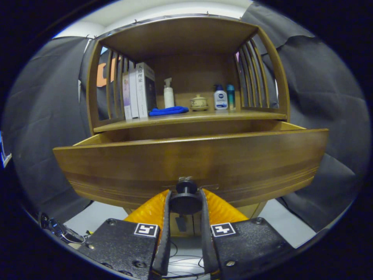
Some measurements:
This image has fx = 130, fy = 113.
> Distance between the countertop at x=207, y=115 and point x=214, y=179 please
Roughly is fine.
approx 170 mm
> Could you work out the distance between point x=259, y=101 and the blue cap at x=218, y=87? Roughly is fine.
I get 221 mm.
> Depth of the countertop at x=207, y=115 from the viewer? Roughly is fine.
The depth is 271 mm.
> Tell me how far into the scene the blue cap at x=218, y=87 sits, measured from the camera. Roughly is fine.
Looks like 529 mm.
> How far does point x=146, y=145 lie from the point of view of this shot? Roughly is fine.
Roughly 140 mm from the viewpoint.
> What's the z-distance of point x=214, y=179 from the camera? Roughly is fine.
About 149 mm from the camera.
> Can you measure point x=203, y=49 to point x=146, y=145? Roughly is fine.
approx 621 mm
